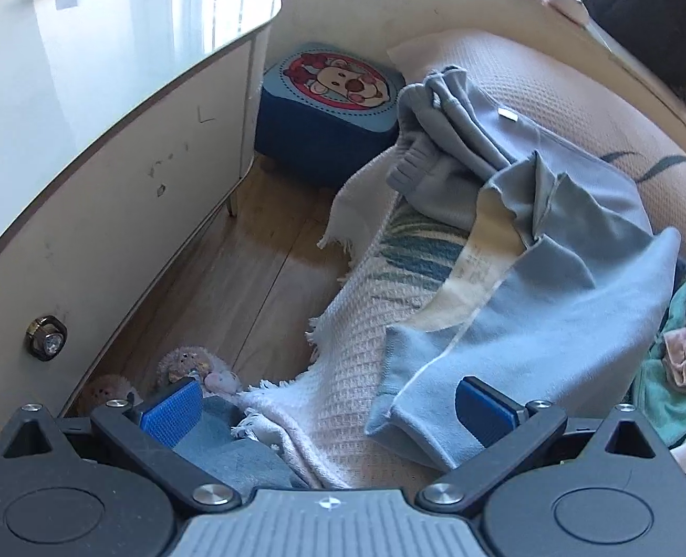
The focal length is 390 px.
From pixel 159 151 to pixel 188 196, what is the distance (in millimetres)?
104

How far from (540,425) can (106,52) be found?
400 millimetres

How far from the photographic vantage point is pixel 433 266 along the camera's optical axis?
0.308 m

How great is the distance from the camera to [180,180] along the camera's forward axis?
37.5 cm

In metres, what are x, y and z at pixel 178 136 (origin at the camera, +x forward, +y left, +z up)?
(0.324, 0.150, 0.132)

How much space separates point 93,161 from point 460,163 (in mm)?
293

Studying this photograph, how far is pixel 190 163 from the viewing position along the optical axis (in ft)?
1.231

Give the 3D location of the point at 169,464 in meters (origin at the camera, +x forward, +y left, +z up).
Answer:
(0.066, 0.034, -0.037)

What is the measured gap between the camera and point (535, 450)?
0.239ft

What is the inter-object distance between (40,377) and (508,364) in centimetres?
38.6

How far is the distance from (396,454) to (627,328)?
0.626 ft

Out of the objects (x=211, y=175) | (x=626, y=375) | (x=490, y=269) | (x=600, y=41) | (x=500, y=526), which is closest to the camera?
(x=500, y=526)

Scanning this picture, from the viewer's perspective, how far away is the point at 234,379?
51.5cm

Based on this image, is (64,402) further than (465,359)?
Yes

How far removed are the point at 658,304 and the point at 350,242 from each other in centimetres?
41.8

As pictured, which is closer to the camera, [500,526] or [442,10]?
[500,526]

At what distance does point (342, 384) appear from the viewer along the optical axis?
28.9cm

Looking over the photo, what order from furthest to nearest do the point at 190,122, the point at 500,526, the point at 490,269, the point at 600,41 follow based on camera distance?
the point at 600,41, the point at 190,122, the point at 490,269, the point at 500,526

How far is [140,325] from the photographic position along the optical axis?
58.5cm

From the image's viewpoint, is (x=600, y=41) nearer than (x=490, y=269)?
No

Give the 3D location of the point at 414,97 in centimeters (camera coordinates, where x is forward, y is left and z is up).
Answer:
(32.0, -6.5, 16.0)

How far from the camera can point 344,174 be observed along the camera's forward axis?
699mm

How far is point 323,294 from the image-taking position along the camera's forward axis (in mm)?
697
